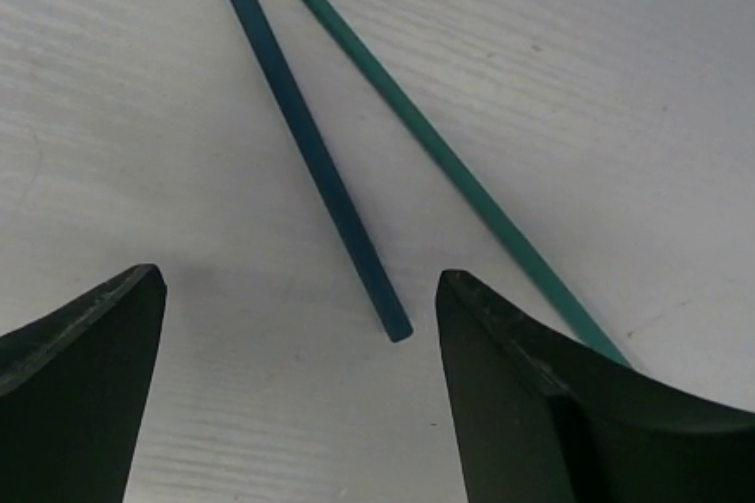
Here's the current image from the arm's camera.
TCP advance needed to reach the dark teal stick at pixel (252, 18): 4.7 cm
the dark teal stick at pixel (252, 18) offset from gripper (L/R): left: 1.1 cm
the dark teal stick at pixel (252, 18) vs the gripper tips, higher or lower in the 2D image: higher
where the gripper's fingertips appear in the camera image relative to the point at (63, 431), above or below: above
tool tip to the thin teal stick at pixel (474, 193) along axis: 3.1 cm
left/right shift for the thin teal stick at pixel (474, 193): right: 4.4 cm
